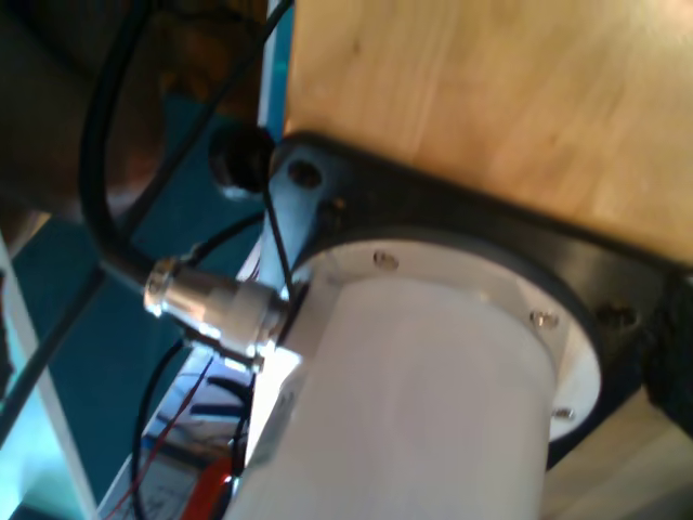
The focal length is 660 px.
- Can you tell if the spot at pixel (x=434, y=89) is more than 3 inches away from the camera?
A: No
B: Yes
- B
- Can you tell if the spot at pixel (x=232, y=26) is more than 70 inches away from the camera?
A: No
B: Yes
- A
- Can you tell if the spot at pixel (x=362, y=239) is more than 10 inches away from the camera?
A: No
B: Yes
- A
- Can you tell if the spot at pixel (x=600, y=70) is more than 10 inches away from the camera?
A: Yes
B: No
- B
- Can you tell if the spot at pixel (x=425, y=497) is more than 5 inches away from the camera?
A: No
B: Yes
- B
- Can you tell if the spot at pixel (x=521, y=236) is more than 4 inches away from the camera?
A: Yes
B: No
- A
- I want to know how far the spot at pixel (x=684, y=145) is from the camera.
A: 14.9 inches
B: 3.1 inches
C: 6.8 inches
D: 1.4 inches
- C
